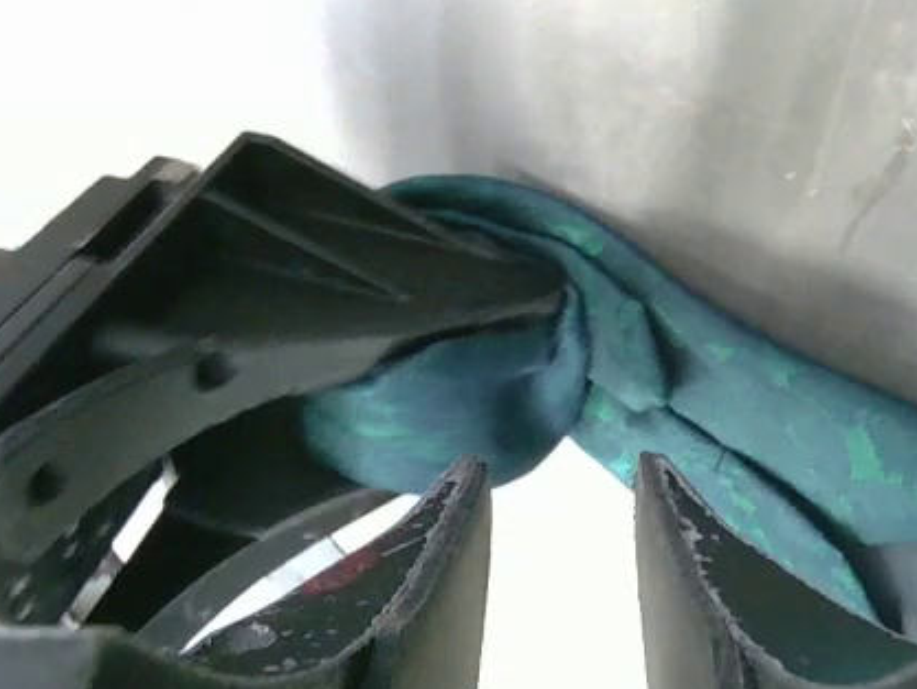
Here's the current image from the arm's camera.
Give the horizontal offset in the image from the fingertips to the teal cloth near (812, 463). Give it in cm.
4.8 centimeters right

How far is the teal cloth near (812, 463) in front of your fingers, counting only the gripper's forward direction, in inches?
0.5 inches

